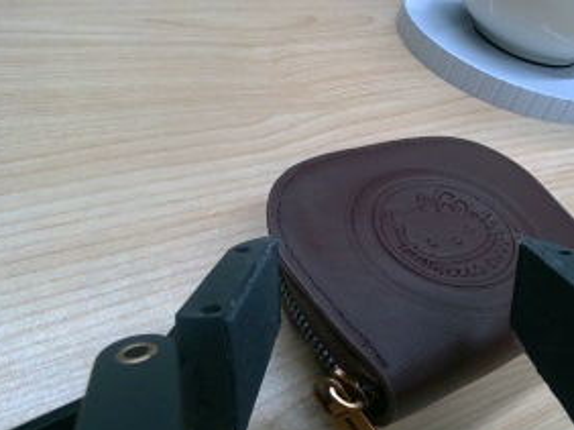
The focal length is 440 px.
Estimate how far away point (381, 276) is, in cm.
12.4
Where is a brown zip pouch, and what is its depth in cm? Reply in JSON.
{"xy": [404, 217], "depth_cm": 14.1}
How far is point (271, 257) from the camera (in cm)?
9.3
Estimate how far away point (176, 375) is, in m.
0.06
